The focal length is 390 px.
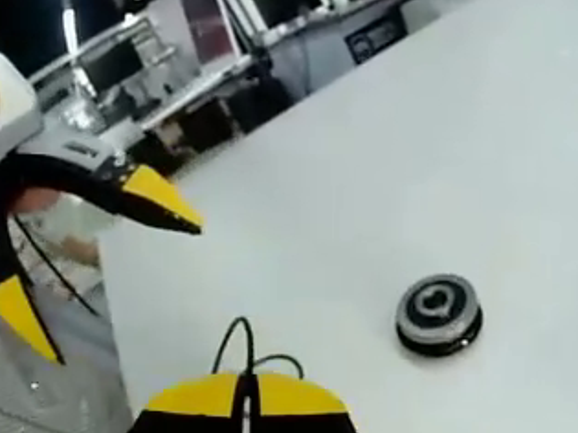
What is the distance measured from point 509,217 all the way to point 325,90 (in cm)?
53.2

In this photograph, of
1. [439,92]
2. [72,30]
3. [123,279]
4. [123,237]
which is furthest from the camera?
[72,30]

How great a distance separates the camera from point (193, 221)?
0.193 meters

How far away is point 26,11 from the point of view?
2.816 meters

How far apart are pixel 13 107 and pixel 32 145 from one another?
2.9 cm

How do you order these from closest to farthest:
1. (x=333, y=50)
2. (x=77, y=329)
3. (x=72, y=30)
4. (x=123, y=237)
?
(x=77, y=329) → (x=123, y=237) → (x=333, y=50) → (x=72, y=30)

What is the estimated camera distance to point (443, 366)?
16.7cm

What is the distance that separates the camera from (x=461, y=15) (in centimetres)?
80.6

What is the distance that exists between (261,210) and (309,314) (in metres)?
0.175

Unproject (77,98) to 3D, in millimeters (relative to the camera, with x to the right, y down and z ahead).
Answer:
(-2398, -1332, 3818)

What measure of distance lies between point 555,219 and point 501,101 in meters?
0.207

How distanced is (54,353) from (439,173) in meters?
0.297

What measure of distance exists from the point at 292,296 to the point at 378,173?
0.504 feet

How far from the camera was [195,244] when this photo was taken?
15.49 inches

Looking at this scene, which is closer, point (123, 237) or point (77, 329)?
point (77, 329)

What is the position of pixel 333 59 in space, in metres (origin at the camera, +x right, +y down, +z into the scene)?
(0.256, -0.849, 1.995)

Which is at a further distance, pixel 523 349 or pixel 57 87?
pixel 57 87

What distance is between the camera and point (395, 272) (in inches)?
9.33

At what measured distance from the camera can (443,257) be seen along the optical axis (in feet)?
0.748

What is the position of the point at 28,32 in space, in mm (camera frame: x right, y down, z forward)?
(-2776, -1959, 3140)

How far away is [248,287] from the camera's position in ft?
0.955

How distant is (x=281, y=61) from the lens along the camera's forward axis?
220.9 centimetres
